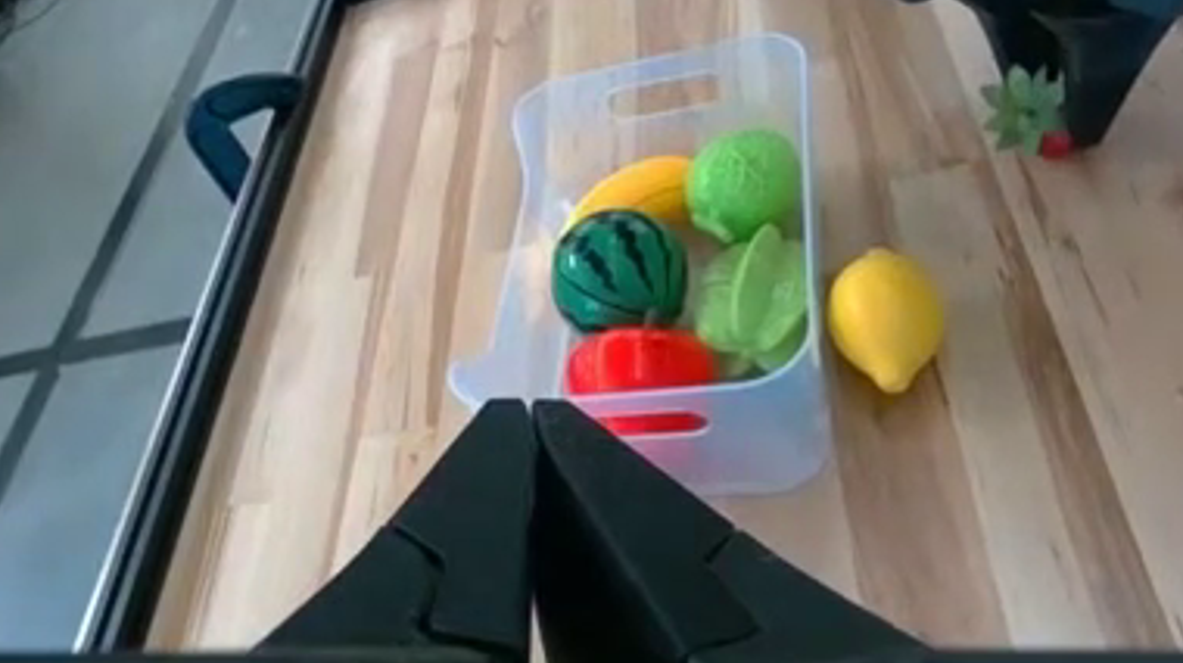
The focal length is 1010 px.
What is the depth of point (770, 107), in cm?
53.6
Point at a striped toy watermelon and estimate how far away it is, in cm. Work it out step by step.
Position in the image: (621, 256)
Edge pixels: (552, 272), (686, 272)
Apparent size = 686 - 552 = 134 px
Real size ~ 5.8 cm
Depth = focal length * real size / apparent size = 1010 * 5.8 / 134 = 43.7 cm
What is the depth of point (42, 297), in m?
2.19
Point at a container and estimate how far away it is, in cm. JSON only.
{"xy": [642, 110], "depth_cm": 58.3}
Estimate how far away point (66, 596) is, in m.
1.53
